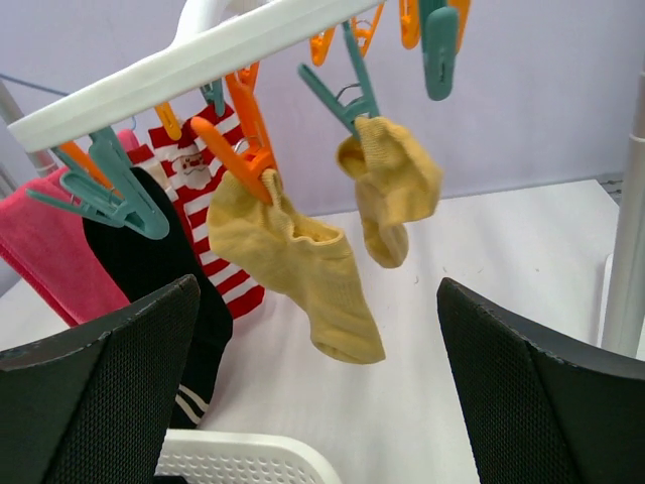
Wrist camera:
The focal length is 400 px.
Query: Along the approach axis only, how far from the fingertips to the teal clip at 437,19, in cm?
Result: 12.6 cm.
Query: which way to nudge the arm for the mustard sock at 298,256, left or right
Result: Left.
Query: which way to nudge the arm for the teal clip at 437,19, left or right
Result: Right.
Query: Determine if the end effector, advanced 10 cm along its pointing direction, would still be short of the mustard sock at 298,256. (yes/no)
Result: No.
